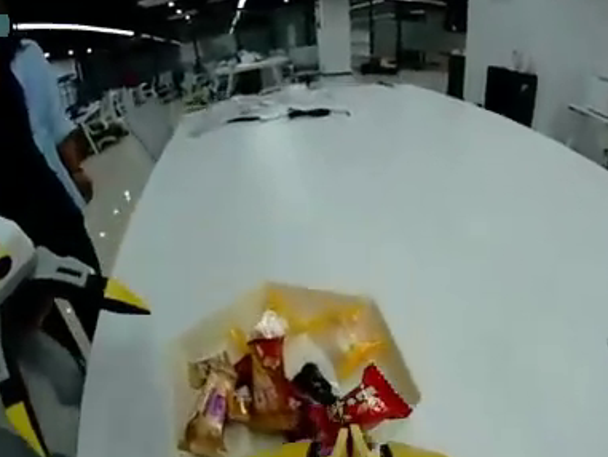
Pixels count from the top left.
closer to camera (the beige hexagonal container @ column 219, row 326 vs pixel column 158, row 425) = Pixel column 158, row 425
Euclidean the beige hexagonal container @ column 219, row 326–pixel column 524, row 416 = 0.298 meters
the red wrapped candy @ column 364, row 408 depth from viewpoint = 0.131 meters
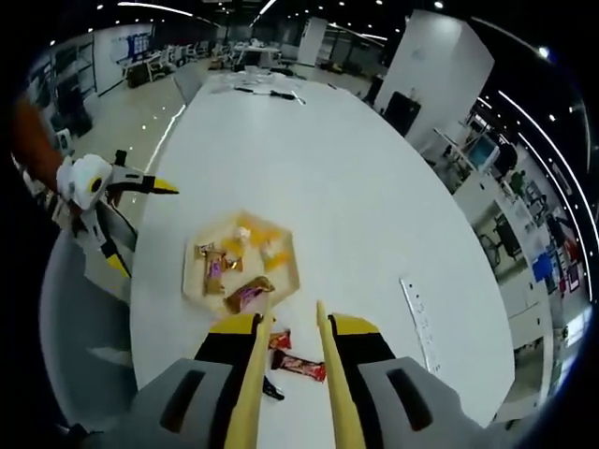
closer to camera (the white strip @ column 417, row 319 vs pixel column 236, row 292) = Pixel column 236, row 292
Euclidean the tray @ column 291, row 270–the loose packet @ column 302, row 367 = 0.173 meters
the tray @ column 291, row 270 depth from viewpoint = 0.351 meters
